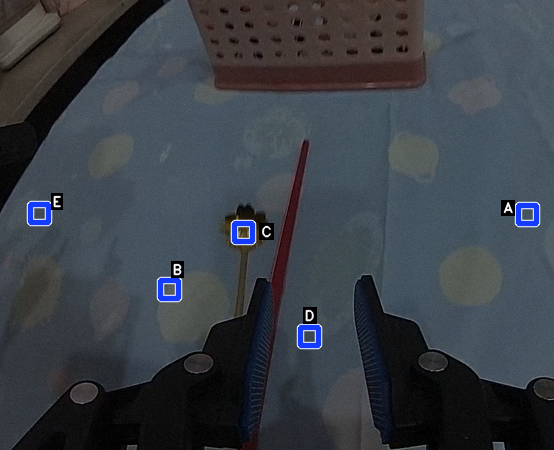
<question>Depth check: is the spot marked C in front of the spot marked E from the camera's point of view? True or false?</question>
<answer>true</answer>
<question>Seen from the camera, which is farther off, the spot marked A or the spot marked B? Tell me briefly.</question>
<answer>Farther: the spot marked B</answer>
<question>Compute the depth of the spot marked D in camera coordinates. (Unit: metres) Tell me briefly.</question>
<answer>Close to 0.191 meters.</answer>
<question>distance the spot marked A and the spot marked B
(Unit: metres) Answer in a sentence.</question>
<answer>My estimate is 0.220 meters.</answer>
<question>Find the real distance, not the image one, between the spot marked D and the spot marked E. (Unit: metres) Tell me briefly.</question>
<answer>~0.275 meters</answer>
